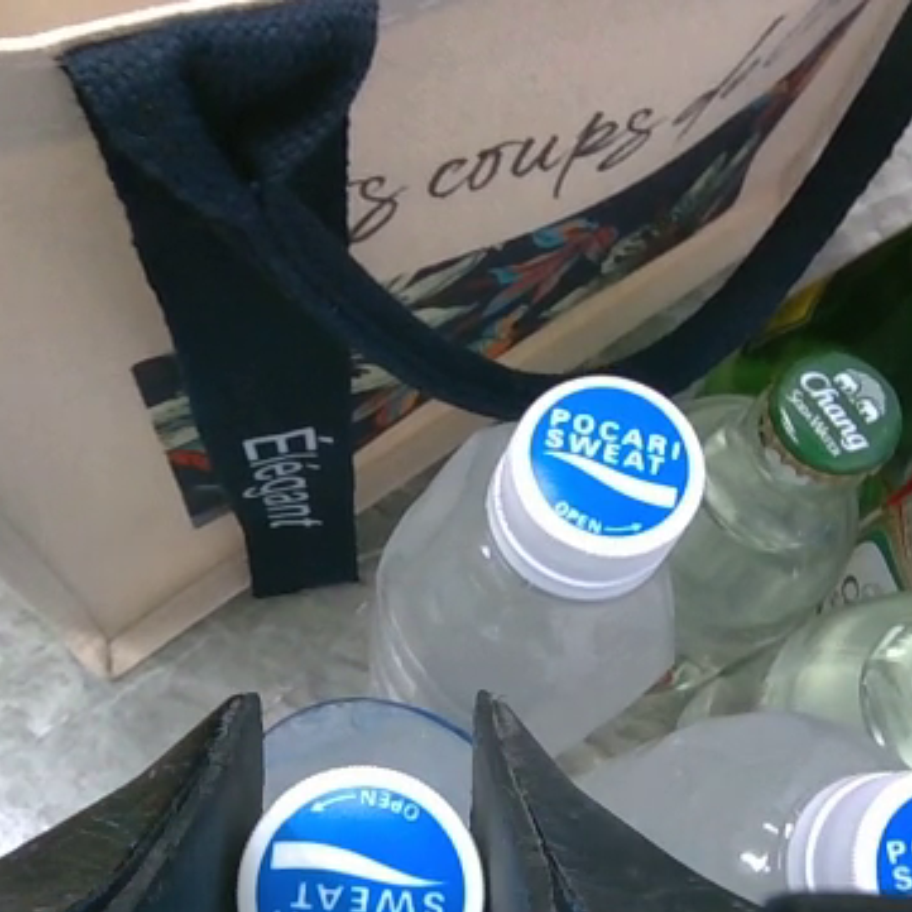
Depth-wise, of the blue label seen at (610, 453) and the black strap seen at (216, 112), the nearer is the black strap.
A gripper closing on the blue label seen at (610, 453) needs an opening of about 24 mm.
